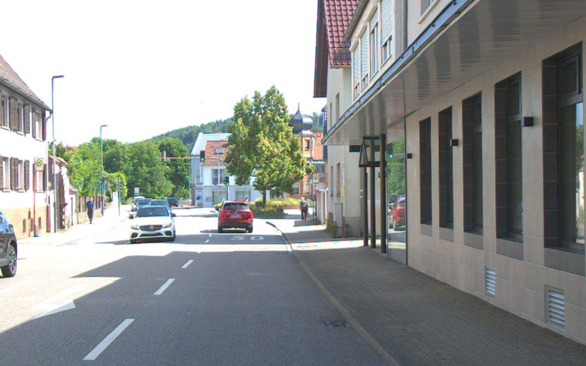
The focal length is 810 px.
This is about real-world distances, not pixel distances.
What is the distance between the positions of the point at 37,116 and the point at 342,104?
18000 mm

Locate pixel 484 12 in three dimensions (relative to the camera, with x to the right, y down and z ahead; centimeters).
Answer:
(175, -149, 754)

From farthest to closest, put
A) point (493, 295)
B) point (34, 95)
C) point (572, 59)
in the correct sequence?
point (34, 95) > point (493, 295) > point (572, 59)

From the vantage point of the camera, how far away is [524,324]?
9.21m

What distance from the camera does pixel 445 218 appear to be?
15.2 metres

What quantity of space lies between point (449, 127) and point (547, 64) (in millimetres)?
5655

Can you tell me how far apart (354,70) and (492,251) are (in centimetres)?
1715

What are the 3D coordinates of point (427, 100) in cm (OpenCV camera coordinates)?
(247, -145, 1508)

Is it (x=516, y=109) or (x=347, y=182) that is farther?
(x=347, y=182)

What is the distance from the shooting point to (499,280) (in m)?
11.0

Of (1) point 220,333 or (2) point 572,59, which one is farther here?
(1) point 220,333

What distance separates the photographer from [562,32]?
8.54 metres

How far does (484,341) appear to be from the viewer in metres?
8.38

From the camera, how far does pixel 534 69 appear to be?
31.5 ft

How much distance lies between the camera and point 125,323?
10.3 m

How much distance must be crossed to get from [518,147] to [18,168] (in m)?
29.7

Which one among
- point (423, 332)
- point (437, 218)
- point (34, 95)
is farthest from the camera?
point (34, 95)

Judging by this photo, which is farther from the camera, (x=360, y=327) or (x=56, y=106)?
(x=56, y=106)

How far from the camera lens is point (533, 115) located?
9499 mm

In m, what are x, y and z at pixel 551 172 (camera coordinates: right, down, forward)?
(3.01, -0.11, 9.55)

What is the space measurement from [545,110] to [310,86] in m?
33.1

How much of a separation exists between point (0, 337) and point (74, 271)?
10.6 metres

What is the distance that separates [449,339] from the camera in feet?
28.2
